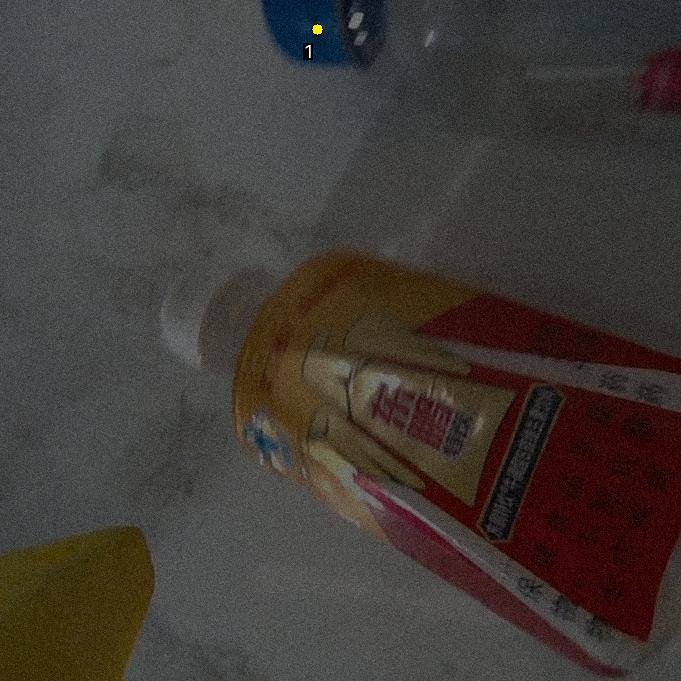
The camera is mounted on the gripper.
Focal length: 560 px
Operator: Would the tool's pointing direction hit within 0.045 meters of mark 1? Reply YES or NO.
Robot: NO.
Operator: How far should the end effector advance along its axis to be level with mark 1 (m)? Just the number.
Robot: 0.085
